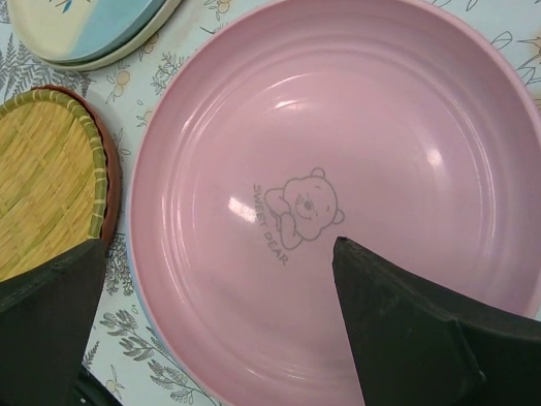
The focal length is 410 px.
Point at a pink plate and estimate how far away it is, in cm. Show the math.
Position in the image: (349, 113)
Endpoints: (157, 329), (514, 74)
Apparent size = √((514 − 157)² + (329 − 74)²) = 439 px
Physical size ≈ 19.4 cm
Depth = focal length × physical size ÷ apparent size = 410 × 19.4 ÷ 439 = 18.1 cm
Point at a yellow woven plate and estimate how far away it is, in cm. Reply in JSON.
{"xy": [28, 195], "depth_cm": 32.0}
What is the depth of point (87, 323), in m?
0.13
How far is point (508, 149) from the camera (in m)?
0.15
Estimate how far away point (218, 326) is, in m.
0.22
